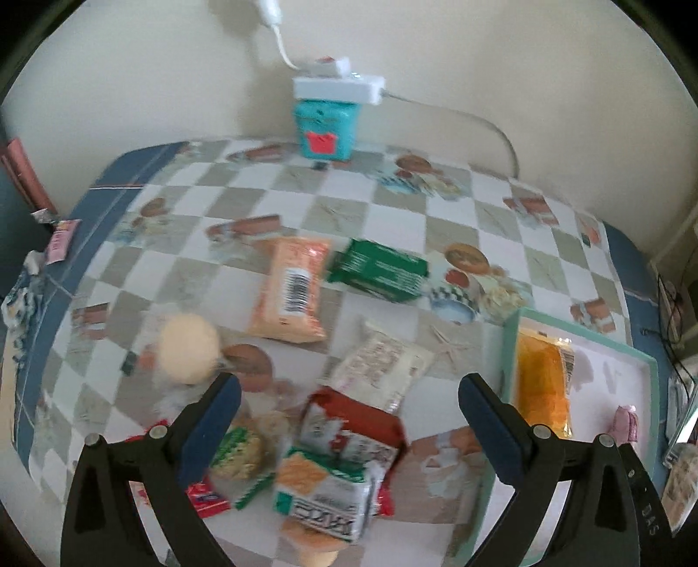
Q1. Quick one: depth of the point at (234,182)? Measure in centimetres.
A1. 32.6 cm

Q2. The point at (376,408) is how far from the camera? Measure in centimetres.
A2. 17.7 cm

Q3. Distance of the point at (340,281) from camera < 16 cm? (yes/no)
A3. no

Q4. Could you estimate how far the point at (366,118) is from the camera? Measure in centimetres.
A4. 34.1 cm

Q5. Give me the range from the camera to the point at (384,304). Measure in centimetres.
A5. 23.9 cm

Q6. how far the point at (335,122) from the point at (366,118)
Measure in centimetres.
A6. 8.9 cm

